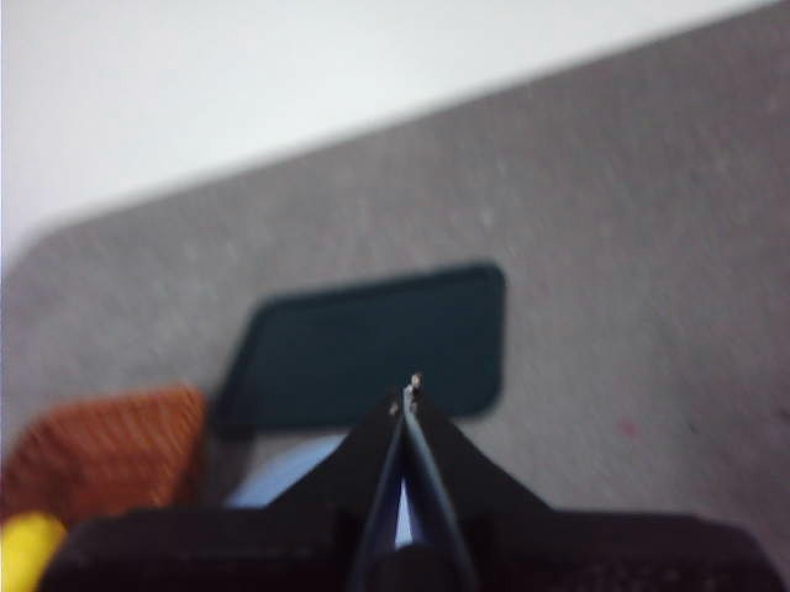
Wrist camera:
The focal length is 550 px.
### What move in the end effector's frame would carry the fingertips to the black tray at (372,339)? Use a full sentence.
The TCP reaches the black tray at (372,339) after a tool-frame translation of 2.9 centimetres to the left, 14.5 centimetres down and 34.3 centimetres forward.

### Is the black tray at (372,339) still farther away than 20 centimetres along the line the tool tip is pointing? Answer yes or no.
Yes.

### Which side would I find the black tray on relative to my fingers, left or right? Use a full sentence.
In the photo, the black tray is found to the left of the gripper.

